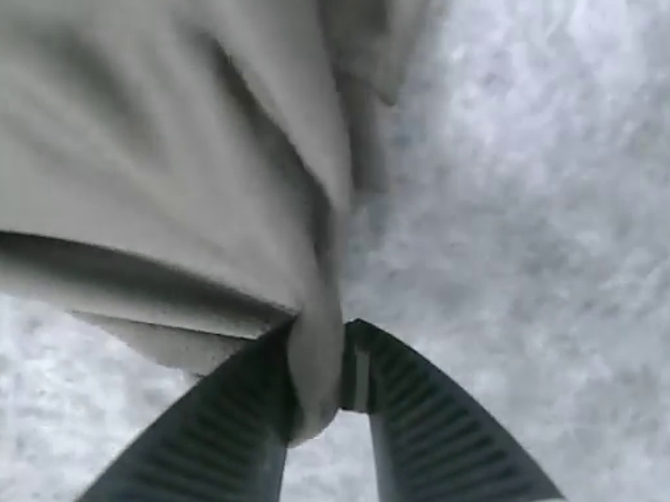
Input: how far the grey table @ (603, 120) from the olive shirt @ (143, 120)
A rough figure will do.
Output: 9 centimetres
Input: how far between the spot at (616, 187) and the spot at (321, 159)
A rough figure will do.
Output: 6 centimetres
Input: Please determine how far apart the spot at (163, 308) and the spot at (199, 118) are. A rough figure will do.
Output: 4 centimetres
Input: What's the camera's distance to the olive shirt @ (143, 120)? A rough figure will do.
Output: 12 centimetres
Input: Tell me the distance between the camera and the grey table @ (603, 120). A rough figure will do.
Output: 12 centimetres
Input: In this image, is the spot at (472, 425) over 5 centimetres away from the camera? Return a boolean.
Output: true
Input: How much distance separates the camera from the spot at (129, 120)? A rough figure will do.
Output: 12 centimetres
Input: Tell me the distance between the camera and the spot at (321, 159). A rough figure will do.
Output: 12 centimetres
